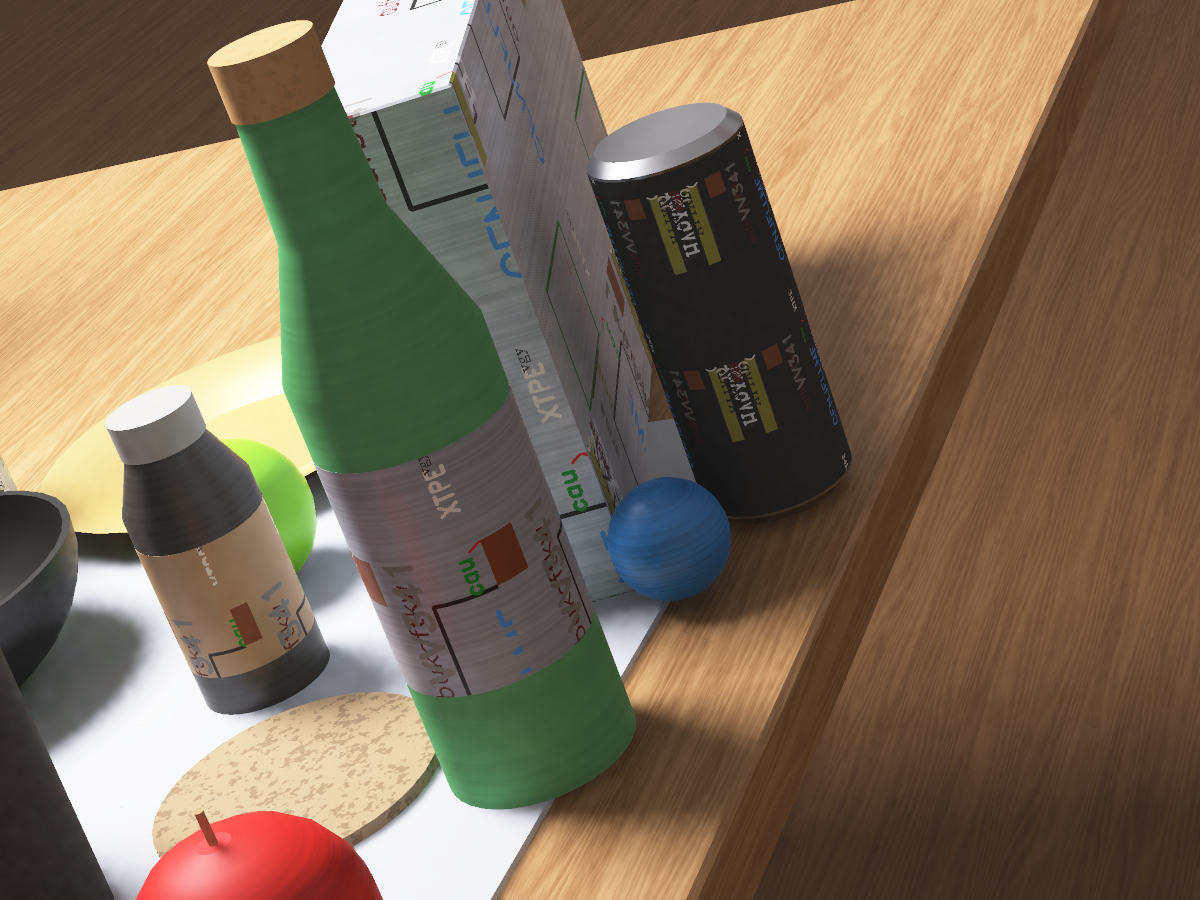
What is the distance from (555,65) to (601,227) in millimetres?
64

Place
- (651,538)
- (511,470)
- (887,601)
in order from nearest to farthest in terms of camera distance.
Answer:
1. (511,470)
2. (651,538)
3. (887,601)

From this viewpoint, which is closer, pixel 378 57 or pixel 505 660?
pixel 505 660

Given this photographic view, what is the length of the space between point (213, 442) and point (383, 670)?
0.10 metres

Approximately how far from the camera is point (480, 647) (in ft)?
2.43

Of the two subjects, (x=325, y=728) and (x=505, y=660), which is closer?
(x=505, y=660)

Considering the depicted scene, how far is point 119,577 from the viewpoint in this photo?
1015 mm

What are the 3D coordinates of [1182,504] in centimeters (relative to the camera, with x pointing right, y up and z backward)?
(47.7, -4.5, -213.8)

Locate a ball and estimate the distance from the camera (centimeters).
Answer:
(669, 538), 82.2 centimeters

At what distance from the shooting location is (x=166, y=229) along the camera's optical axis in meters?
1.44

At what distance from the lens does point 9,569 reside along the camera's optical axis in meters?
1.00

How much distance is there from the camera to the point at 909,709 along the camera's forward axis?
1996 millimetres

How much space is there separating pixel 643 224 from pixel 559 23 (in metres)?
0.23

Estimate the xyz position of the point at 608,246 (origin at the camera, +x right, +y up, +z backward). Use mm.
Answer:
(3, 78, -1003)

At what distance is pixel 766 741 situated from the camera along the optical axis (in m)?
0.76

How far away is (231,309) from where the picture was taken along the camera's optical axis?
50.10 inches

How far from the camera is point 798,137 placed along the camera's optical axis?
122.3cm

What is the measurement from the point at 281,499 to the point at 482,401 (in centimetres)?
22.4
